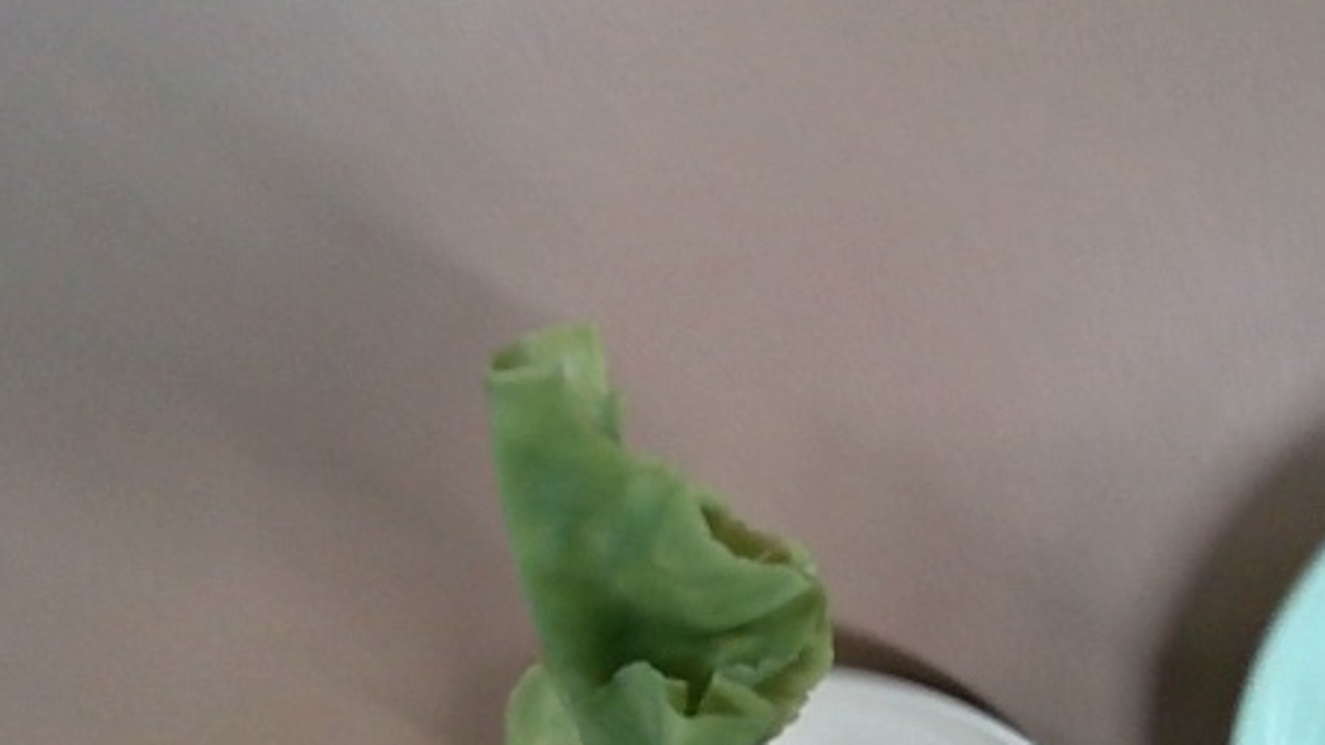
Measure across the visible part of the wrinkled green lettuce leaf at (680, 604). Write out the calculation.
True size: about 3.8 cm
Opposite edges: (530, 609), (823, 601)
Size in the image = sqrt((823 - 530)^2 + (609 - 601)^2) = 293 px
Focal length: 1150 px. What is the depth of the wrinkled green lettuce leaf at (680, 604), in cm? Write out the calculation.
Distance from the camera = focal length * true size / size in the image = 1150 * 3.8 / 293 = 14.9 cm
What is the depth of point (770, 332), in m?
0.273
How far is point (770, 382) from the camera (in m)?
0.276
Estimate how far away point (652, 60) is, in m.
0.262
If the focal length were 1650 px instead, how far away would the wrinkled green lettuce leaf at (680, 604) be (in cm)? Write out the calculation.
Distance from the camera = focal length * true size / size in the image = 1650 * 3.8 / 293 = 21.4 cm
